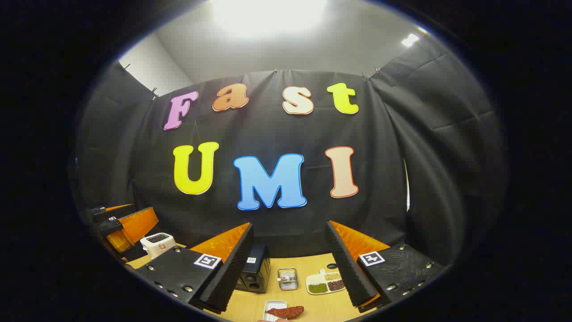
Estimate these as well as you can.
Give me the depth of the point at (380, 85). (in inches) The point at (380, 85) is at a depth of 29.6in.
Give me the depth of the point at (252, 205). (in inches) The point at (252, 205) is at a depth of 25.0in.
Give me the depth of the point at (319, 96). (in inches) The point at (319, 96) is at a depth of 30.7in.
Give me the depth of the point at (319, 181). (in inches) The point at (319, 181) is at a depth of 26.7in.
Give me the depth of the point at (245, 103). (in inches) The point at (245, 103) is at a depth of 28.4in.
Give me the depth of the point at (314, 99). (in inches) The point at (314, 99) is at a depth of 30.4in.
